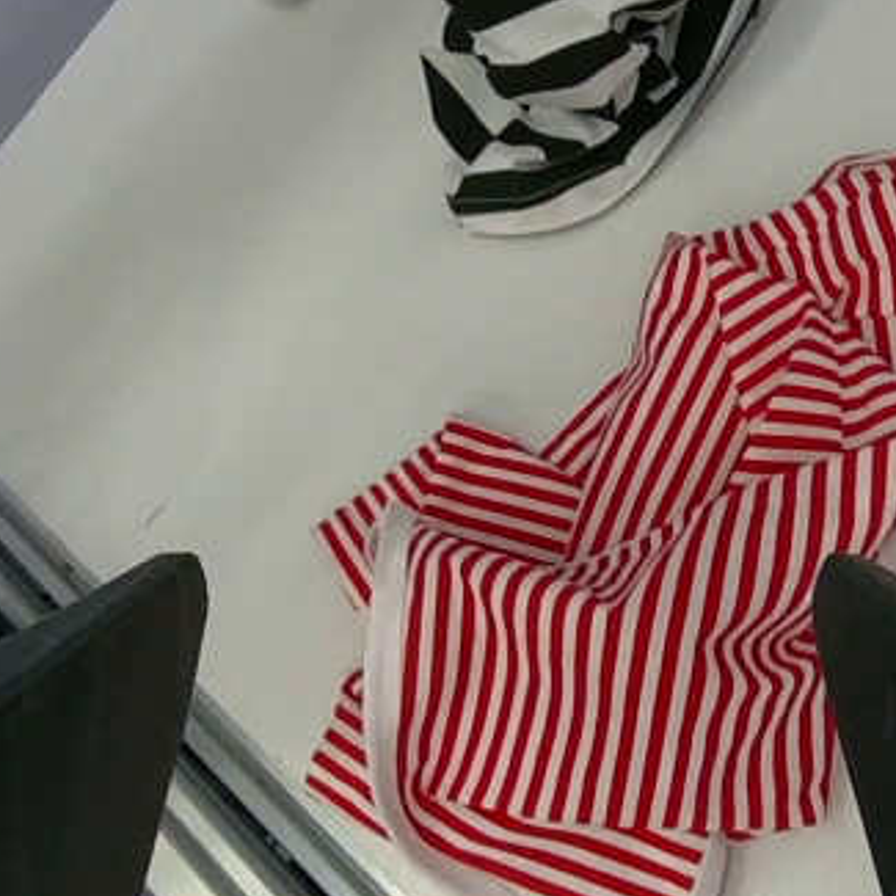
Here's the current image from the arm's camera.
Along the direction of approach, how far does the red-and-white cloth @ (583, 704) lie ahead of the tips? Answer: 82 millimeters
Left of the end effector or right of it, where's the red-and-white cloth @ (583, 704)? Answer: Right
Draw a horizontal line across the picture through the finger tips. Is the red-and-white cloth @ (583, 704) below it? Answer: Yes
